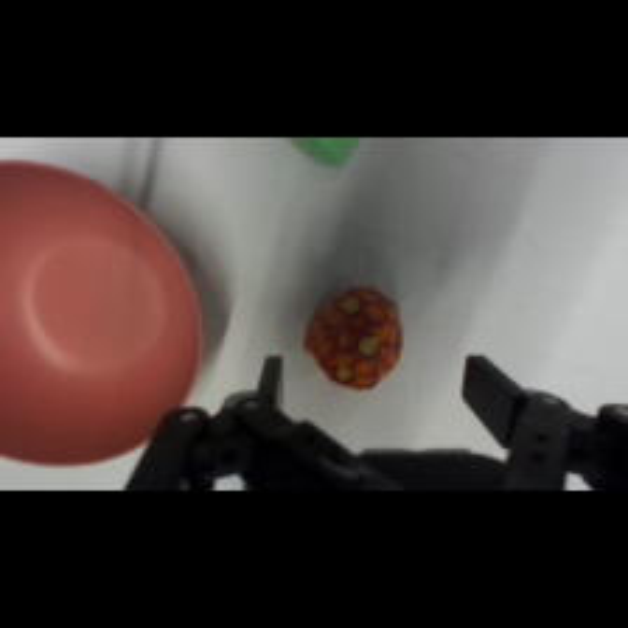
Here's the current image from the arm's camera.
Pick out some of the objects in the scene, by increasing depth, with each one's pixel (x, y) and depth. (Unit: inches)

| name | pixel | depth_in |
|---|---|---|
| orange patterned ball | [357, 340] | 8.0 |
| red bowl | [102, 321] | 9.5 |

